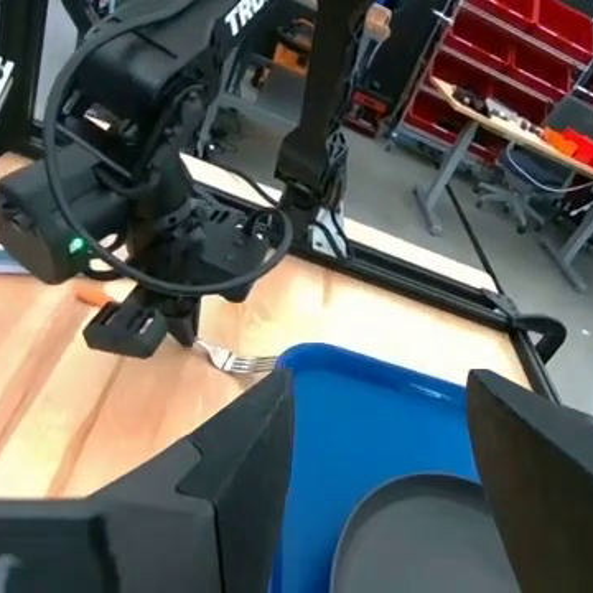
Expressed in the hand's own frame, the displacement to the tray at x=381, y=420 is 4.2 centimeters right, 23.9 centimeters down and 35.0 centimeters forward.
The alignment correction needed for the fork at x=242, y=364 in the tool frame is 9.0 centimeters left and 17.9 centimeters down.
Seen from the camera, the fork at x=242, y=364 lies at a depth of 50.3 centimeters.
